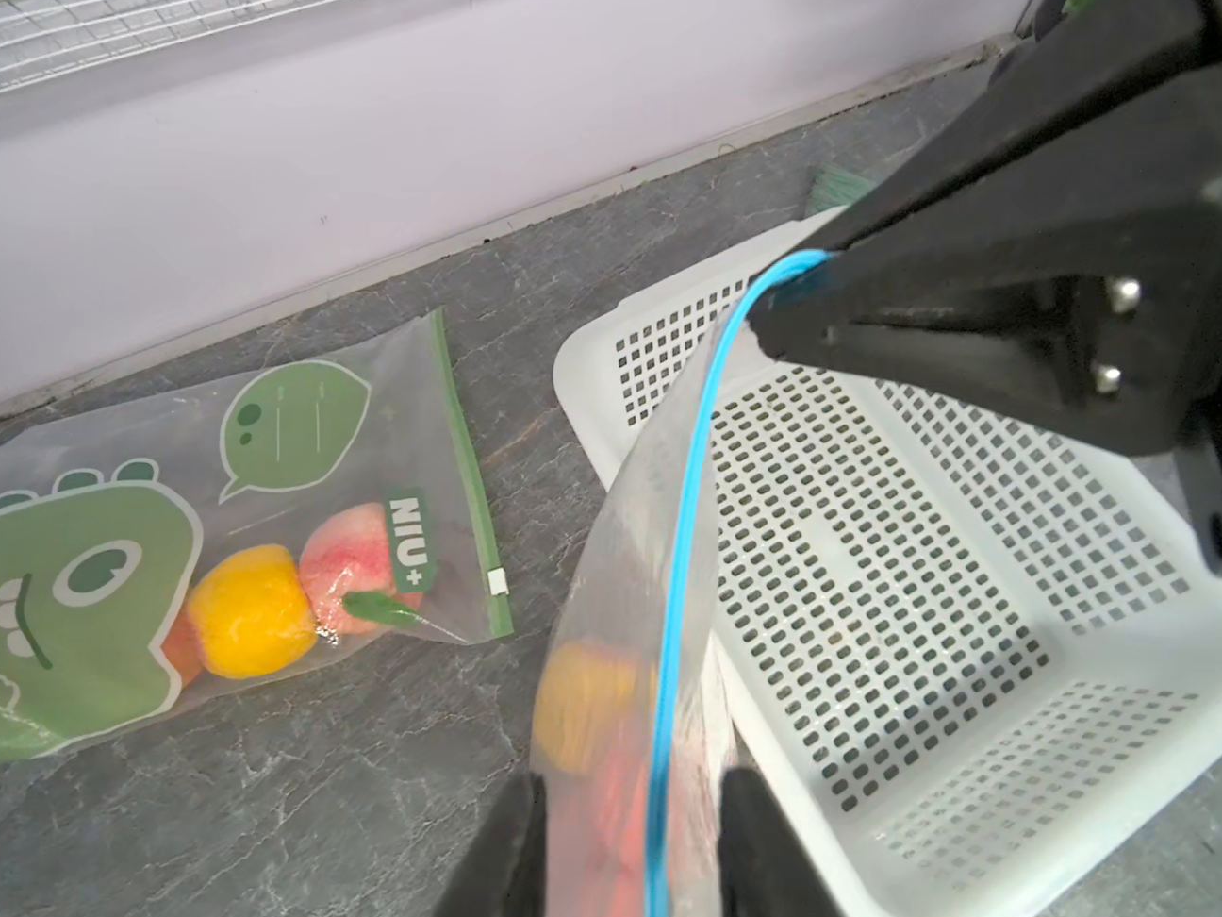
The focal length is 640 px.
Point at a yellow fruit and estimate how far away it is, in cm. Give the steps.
Location: (250, 607)
Endpoints: (230, 555), (269, 673)
Size in the image = √((269 - 230)² + (673 - 555)²) = 124 px
Actual size ≈ 6.9 cm
Distance = focal length × actual size / size in the image = 640 × 6.9 / 124 = 35.6 cm
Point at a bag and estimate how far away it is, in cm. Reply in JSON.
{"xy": [188, 543], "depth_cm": 37.8}
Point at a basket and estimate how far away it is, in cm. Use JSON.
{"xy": [992, 661], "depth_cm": 41.0}
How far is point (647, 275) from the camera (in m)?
0.555
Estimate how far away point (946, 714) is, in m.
0.399
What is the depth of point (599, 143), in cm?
59.7
